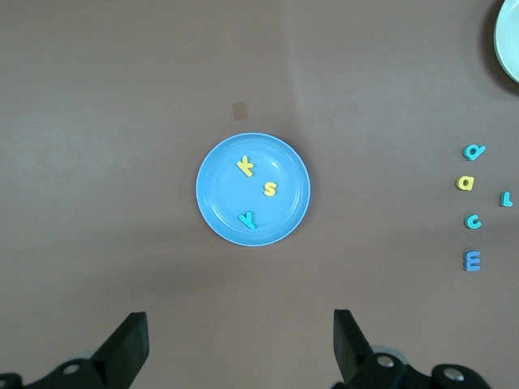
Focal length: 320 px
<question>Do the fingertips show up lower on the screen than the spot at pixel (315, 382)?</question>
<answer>no</answer>
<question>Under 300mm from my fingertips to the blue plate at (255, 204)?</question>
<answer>no</answer>
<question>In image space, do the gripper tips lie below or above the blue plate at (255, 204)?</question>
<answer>below</answer>
